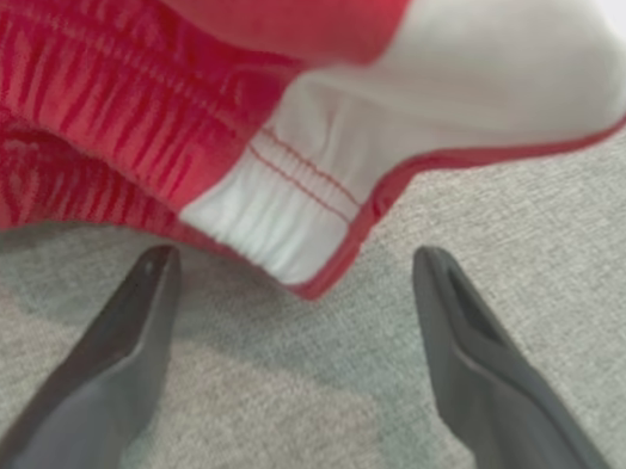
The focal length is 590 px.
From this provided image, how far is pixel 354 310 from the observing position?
0.116m

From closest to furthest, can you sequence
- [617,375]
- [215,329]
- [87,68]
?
1. [87,68]
2. [215,329]
3. [617,375]

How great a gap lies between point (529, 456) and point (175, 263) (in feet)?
0.199

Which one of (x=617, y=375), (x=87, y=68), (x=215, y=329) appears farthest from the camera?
(x=617, y=375)

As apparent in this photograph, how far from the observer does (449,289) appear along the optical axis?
97 mm

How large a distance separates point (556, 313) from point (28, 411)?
111mm

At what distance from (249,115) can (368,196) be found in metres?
0.021

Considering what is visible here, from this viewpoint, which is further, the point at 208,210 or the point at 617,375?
the point at 617,375

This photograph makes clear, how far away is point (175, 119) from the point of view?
0.081m

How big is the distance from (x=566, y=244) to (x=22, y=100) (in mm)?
129

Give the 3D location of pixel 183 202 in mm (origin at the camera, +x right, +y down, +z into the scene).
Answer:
(-19, -5, 83)

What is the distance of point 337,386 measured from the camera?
105 millimetres

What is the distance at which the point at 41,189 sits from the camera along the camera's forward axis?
3.79 inches

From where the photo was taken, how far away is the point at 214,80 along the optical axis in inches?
3.16

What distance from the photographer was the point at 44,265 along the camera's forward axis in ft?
0.325

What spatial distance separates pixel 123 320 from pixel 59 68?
0.124 feet

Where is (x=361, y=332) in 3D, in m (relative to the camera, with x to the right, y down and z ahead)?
(0.009, 0.019, 0.113)

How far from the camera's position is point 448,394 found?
8.9 cm

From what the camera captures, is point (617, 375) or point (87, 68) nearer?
point (87, 68)

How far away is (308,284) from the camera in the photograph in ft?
0.299

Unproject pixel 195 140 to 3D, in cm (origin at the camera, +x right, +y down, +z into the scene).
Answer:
(-1.7, -1.3, 8.2)

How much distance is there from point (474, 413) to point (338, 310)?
0.121 feet

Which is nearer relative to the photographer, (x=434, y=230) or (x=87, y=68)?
(x=87, y=68)
